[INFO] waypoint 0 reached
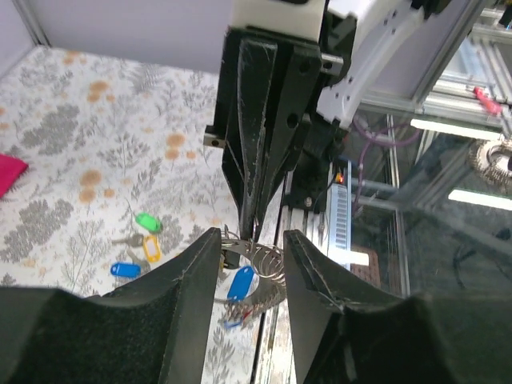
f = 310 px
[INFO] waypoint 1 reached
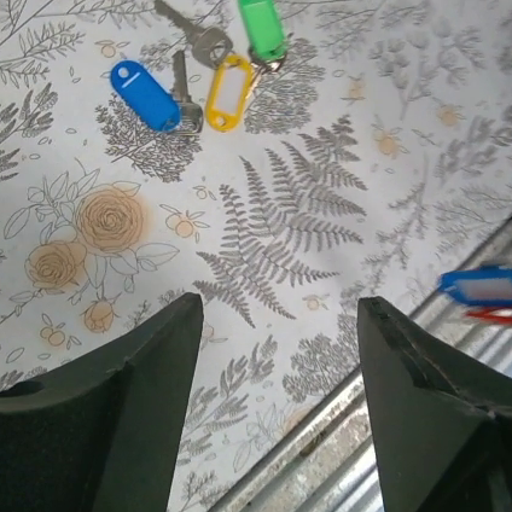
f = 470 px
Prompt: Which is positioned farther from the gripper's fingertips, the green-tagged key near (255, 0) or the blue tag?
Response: the green-tagged key

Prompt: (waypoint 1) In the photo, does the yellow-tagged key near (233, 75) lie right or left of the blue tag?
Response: right

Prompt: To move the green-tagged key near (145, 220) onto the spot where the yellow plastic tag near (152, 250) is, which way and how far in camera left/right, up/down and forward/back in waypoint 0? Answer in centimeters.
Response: 2.2cm right, then 4.7cm down, then 2.8cm back

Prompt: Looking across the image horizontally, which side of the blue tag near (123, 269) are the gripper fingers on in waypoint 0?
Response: right

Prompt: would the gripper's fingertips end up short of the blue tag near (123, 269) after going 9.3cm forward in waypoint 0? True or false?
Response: true

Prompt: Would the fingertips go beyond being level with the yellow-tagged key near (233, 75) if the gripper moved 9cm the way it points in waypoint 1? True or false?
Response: false

